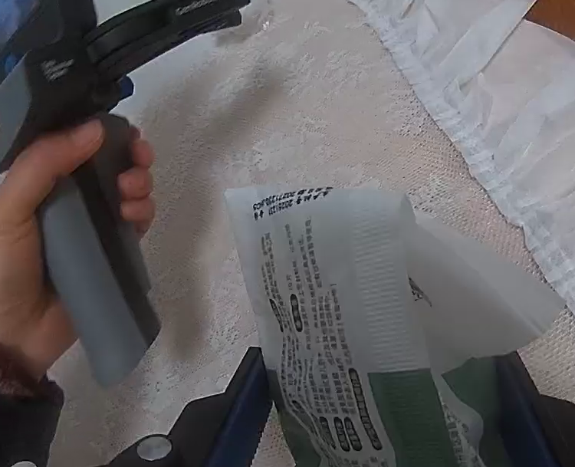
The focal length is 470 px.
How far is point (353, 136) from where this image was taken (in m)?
0.264

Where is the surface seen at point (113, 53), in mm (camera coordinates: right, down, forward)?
(-75, -73, 177)

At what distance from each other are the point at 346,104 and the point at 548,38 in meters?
0.126

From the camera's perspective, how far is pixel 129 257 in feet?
0.647

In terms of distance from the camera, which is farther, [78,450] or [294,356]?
[78,450]

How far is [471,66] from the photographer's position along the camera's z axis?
0.737 ft

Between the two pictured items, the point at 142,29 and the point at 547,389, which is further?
the point at 142,29

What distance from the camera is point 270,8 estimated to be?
388 millimetres

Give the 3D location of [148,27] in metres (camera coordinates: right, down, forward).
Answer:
(-0.064, -0.088, 0.185)

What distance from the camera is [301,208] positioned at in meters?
0.095

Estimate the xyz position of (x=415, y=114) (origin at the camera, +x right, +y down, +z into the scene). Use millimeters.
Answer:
(67, -65, 242)

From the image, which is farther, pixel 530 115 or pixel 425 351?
pixel 530 115

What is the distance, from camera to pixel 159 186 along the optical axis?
37.0 centimetres

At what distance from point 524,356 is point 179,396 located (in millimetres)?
193

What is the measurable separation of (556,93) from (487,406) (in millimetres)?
164

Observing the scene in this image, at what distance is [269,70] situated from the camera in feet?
1.137

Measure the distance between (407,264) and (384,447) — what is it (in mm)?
39

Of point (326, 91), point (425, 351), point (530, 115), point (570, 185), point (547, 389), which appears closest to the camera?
point (425, 351)

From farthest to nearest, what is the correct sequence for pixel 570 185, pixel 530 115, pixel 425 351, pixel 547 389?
pixel 530 115 > pixel 570 185 > pixel 547 389 > pixel 425 351

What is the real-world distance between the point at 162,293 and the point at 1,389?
0.143m

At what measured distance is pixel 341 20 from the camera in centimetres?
32.3

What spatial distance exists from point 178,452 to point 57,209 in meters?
0.134

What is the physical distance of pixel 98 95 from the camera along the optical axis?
0.178m
